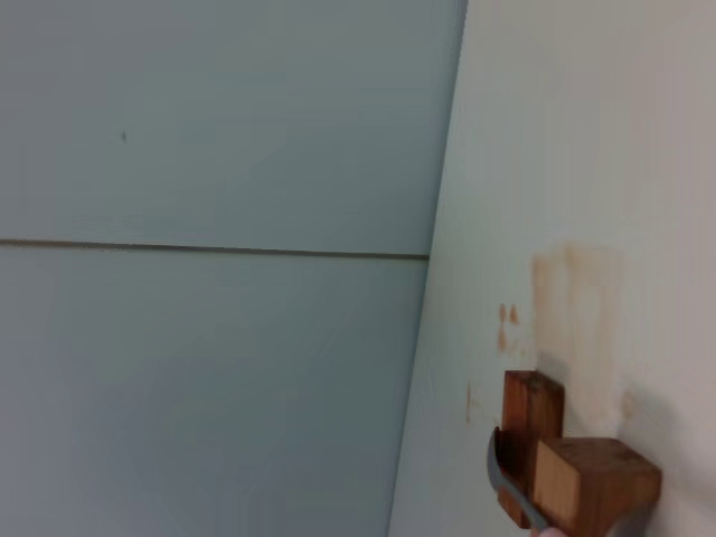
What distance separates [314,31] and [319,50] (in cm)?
1.2

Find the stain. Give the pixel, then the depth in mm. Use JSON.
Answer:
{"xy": [575, 323], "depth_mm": 283}

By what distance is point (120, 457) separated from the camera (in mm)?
528

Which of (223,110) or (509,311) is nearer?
(509,311)

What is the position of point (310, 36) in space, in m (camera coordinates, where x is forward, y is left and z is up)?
(0.459, 0.037, 0.158)

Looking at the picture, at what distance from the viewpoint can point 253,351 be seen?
52.2 cm

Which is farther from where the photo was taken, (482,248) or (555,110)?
(482,248)

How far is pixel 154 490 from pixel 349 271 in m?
0.234

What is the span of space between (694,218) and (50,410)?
465mm

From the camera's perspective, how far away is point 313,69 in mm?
467

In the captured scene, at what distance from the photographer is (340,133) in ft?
1.584

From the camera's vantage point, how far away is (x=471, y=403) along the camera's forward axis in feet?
1.342

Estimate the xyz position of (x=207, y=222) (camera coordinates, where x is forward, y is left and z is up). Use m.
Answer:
(0.485, 0.113, 0.034)

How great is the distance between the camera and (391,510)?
0.589 metres

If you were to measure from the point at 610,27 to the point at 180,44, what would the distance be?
28.8cm

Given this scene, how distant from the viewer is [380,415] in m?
0.557

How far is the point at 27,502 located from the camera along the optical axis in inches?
20.73

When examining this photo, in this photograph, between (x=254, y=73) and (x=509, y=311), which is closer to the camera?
(x=509, y=311)
